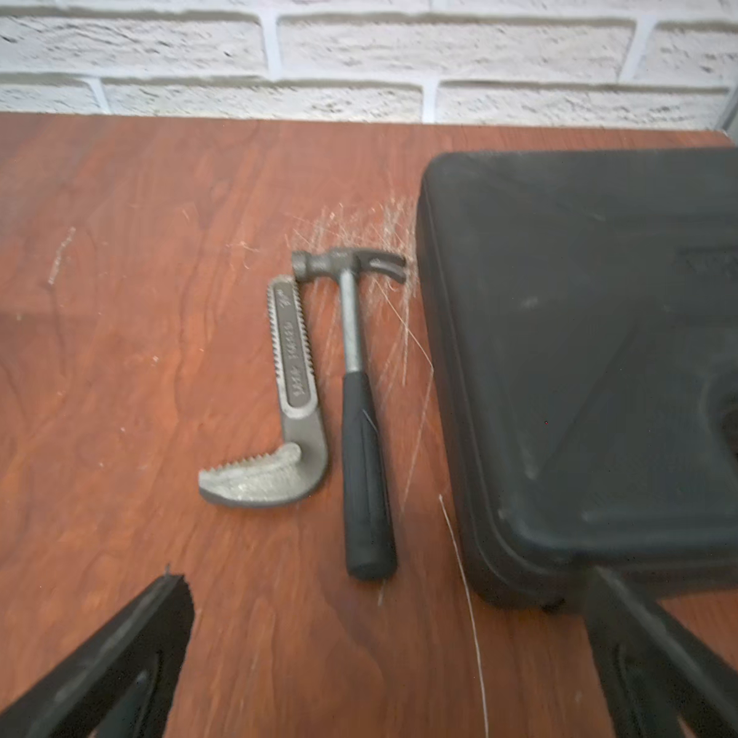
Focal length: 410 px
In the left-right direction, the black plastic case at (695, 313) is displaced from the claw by 0.10 m right.
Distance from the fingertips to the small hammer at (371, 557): 0.05 m.
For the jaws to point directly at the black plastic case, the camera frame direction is up.
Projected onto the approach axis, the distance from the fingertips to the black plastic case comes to 0.07 m.
